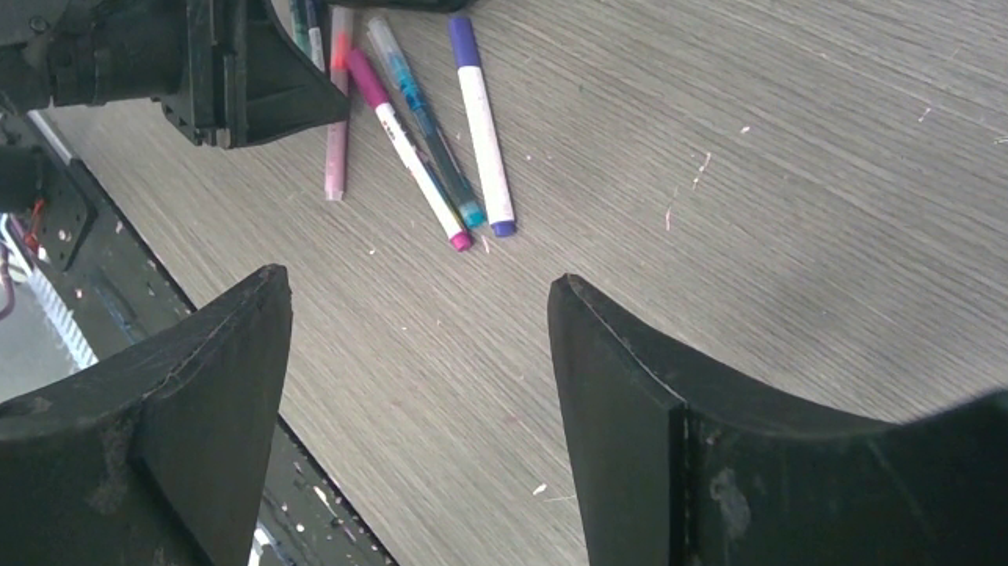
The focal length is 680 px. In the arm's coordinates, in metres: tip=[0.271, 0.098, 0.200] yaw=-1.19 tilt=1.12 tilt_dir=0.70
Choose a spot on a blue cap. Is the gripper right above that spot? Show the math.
Blue cap: pixel (460, 24)
Spot straight below the gripper: (651, 297)
Gap right in the picture ≈ -0.091 m
Gap up in the picture ≈ 0.147 m
Picture right, in the arm's axes = (cos(yaw), sin(yaw)) = (cos(-1.19), sin(-1.19)) = (0.372, -0.928)
Picture up, in the arm's axes = (-sin(yaw), cos(yaw)) = (0.928, 0.372)
Move = gap right * picture right + gap up * picture up = -0.091 * (0.372, -0.928) + 0.147 * (0.928, 0.372) = (0.103, 0.139) m
Target = tip + move = (0.271, 0.098) + (0.103, 0.139) = (0.374, 0.237) m
Length of the move = sqrt(0.103^2 + 0.139^2) = 0.173 m
Lined up (within 0.02 m)? 0.173 >= 0.02, so no
